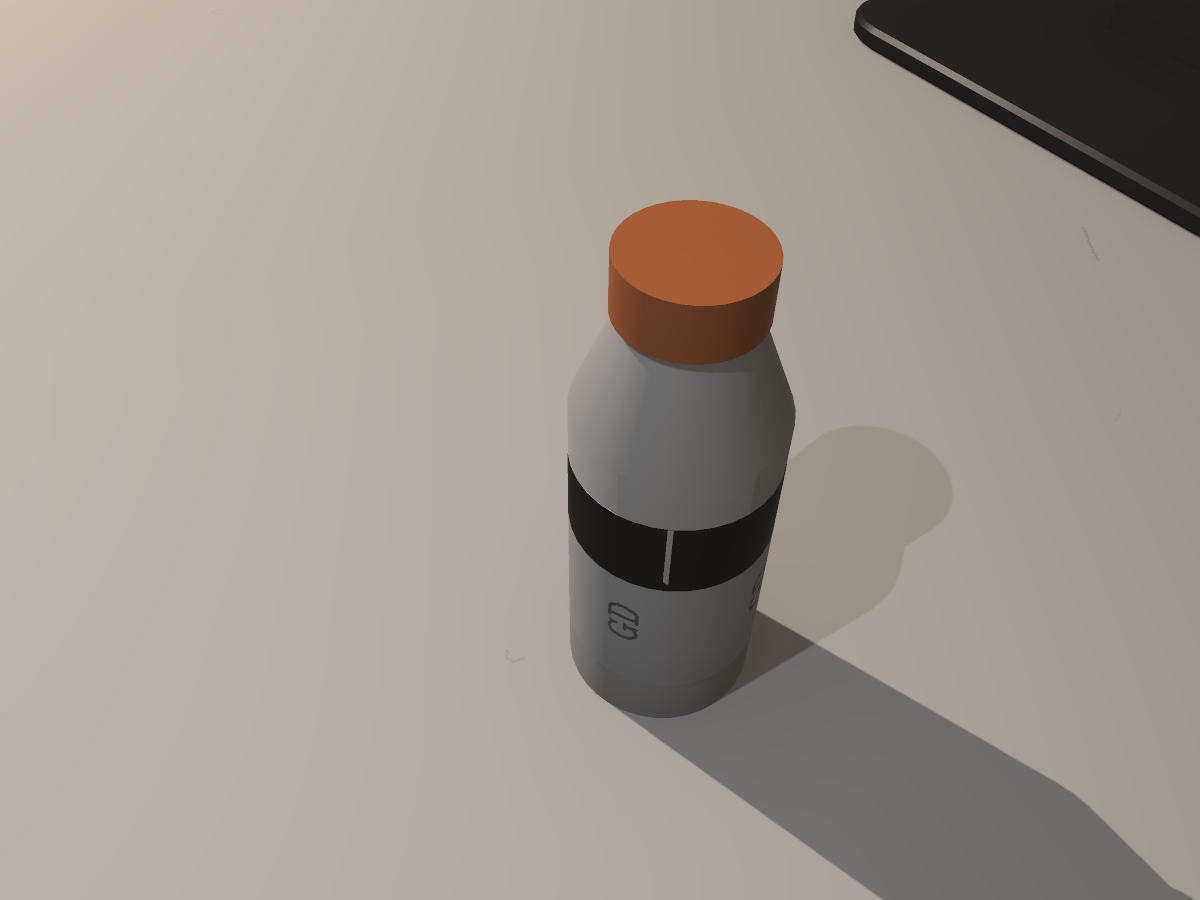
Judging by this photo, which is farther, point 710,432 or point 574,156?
point 574,156

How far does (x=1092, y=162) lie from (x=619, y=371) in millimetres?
308

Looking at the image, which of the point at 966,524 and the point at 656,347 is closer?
the point at 656,347

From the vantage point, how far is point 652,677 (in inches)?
9.66

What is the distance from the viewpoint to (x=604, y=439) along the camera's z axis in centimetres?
19.9

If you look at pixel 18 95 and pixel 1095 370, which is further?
pixel 18 95

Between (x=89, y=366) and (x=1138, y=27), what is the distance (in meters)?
0.450

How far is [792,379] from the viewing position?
1.116 feet

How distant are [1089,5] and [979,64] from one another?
0.087 metres

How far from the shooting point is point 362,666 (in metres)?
0.267

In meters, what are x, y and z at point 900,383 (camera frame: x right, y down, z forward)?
(0.095, -0.021, 0.340)

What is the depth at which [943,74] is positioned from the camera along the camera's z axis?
459 mm

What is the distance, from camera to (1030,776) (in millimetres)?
250

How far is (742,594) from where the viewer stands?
231 millimetres

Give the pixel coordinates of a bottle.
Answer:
(676, 458)

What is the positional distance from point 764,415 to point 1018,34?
1.215 ft

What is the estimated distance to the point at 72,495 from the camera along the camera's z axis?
0.304 metres

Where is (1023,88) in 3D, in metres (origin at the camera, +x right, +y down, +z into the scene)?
(0.176, -0.151, 0.448)
